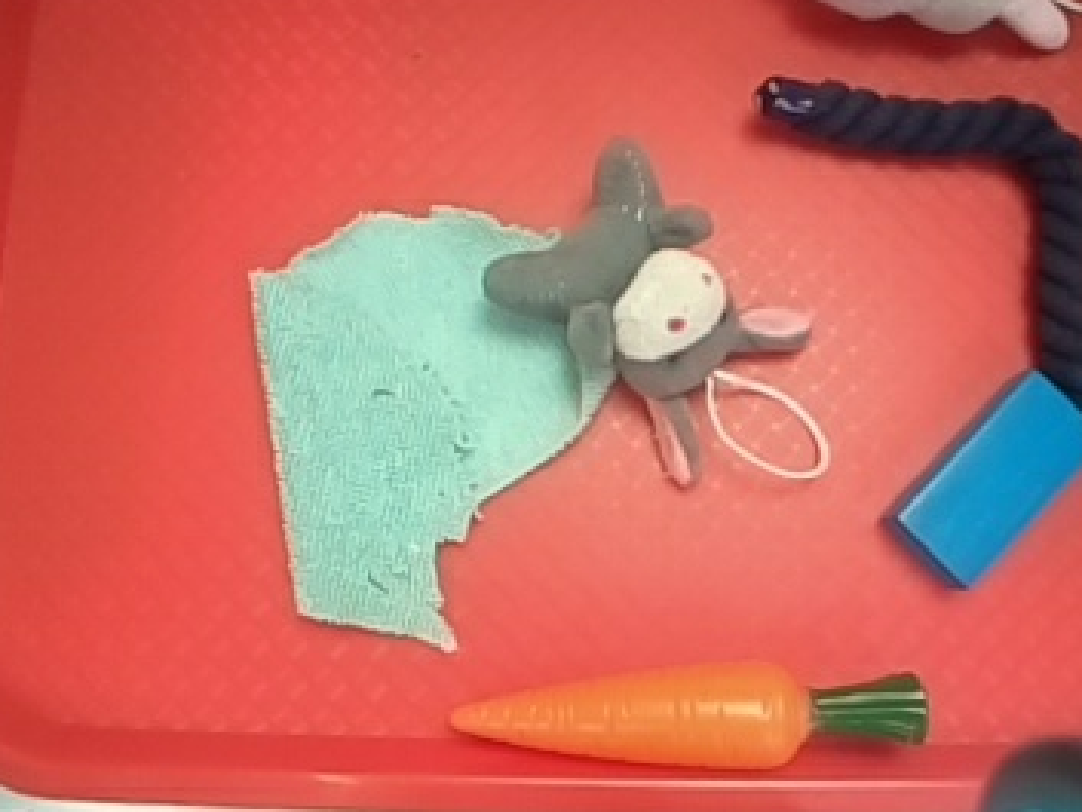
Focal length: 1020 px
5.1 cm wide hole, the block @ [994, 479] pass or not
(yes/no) Yes.
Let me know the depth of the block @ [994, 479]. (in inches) 11.2 in.
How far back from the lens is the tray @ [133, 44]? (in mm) 309 mm.
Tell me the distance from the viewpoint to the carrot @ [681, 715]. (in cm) 26.8 cm.
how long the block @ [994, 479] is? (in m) 0.063 m.
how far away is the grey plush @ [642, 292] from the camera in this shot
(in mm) 266 mm.
